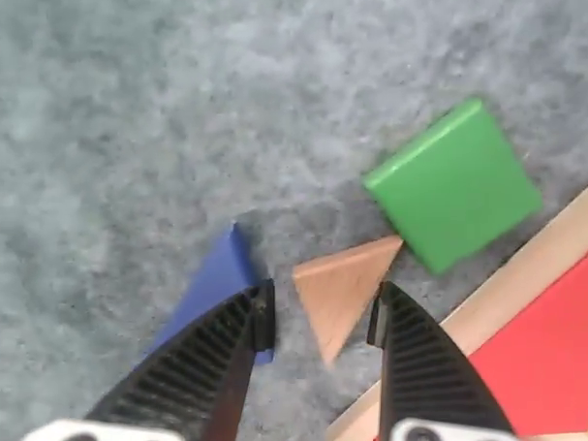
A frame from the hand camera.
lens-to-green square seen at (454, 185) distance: 0.115 metres.
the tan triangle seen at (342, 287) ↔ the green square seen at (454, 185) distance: 0.042 metres.
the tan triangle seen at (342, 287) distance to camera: 0.127 metres.
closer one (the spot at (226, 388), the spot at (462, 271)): The spot at (226, 388).
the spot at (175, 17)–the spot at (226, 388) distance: 0.091 metres.
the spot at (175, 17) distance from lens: 0.114 metres.
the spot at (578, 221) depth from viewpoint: 0.121 metres.
